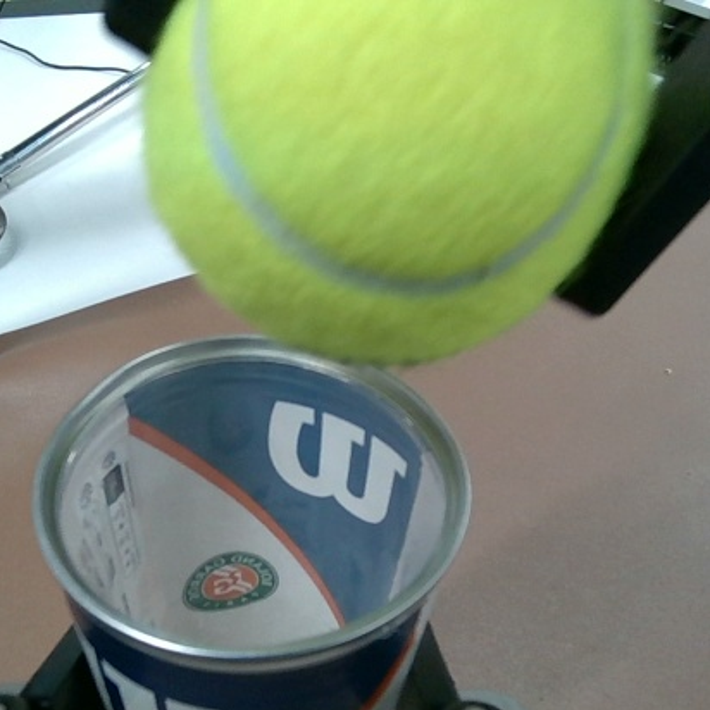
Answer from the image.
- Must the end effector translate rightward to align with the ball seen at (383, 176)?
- yes
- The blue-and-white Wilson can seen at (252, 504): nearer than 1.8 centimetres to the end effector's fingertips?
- no
